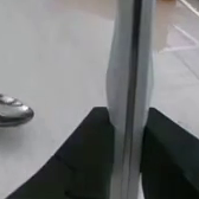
(1) Report the depth value at pixel (5, 58).
Solution: It's about 34.0 centimeters away.
(2) Roughly how far is pixel (5, 58) from pixel (30, 103) in the actual scene?
Solution: About 6.0 centimeters apart.
(3) If I drew a straight line from pixel (32, 101) to pixel (39, 159), how long would it be?
Solution: roughly 5.9 centimeters
(4) Say which is more distant from the camera: pixel (185, 52) or pixel (6, 103).
Solution: Pixel (185, 52), by depth.
(5) For this image, is the camera closer to pixel (32, 101) or not, when compared with pixel (39, 159)? Yes or no?
Solution: no
